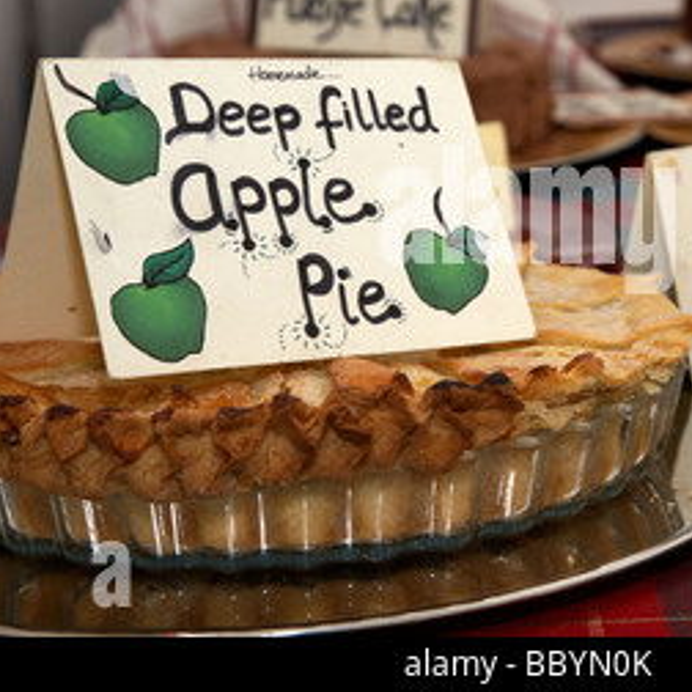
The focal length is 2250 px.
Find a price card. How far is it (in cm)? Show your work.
Pixel: (259, 212)
Endpoints: (17, 212), (501, 218)
Apparent size = √((501 − 17)² + (218 − 212)²) = 484 px
Real size ≈ 16.0 cm
Depth = focal length × real size ÷ apparent size = 2250 × 16.0 ÷ 484 = 74.4 cm
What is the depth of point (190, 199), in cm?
73.5
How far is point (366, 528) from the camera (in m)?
0.699
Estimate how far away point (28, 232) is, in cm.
73.8
